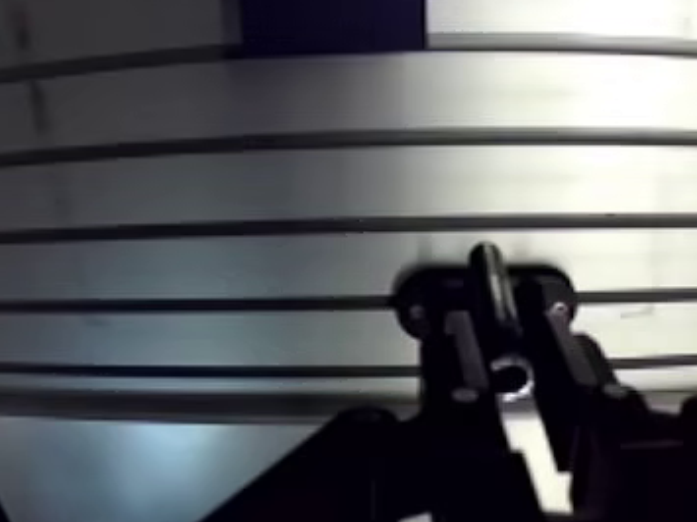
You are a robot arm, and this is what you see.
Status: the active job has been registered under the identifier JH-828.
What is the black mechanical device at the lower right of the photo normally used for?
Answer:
It is normally used for grasping and holding objects.
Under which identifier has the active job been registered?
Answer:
JH-828
What depth does the camera see the spot at (x=483, y=285) at?
Answer:
7.6 inches
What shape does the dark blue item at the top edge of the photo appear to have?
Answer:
The visible part of it appears rectangular.
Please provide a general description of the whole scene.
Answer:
A black mechanical gripper extends from the lower right over a pale, metallic-looking surface crossed by dark parallel grooves. A dark, shiny, rod-like item is visible between its fingers, and part of a dark blue item appears at the top edge. The lighting is uneven, with the right side much brighter than the upper left.
